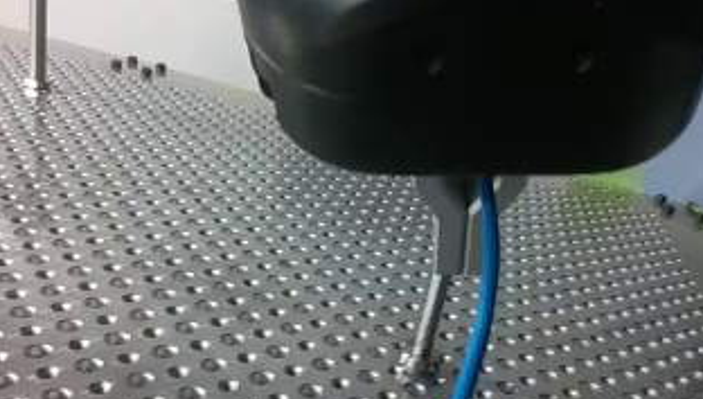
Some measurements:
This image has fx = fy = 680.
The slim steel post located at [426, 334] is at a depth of 29.1 cm.
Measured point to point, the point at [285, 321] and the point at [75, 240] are 11.6 cm apart.
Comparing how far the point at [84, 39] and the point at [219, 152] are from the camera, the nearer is the point at [219, 152].
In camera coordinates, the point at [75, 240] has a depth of 35.0 cm.
